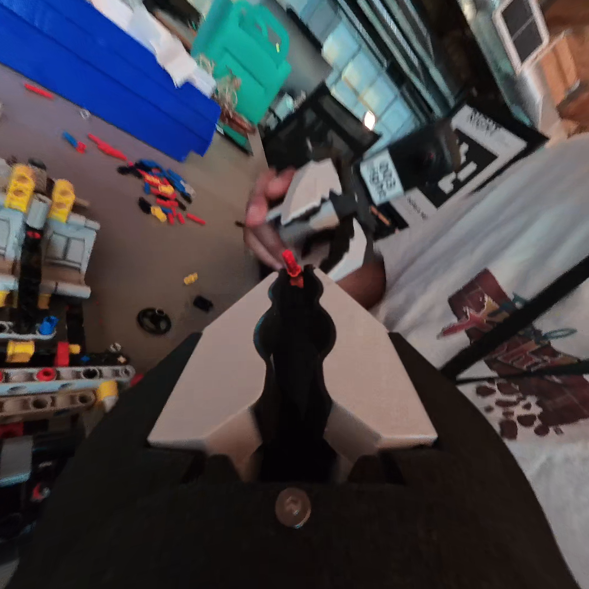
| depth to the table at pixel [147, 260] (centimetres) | 25.3 |
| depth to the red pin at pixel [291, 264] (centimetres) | 13.5 |
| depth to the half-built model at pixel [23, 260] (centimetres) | 14.0 |
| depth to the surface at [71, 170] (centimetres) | 27.0 |
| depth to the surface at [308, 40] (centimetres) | 499.9 |
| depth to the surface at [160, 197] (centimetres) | 34.1 |
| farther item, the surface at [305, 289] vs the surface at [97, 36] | surface at [97, 36] |
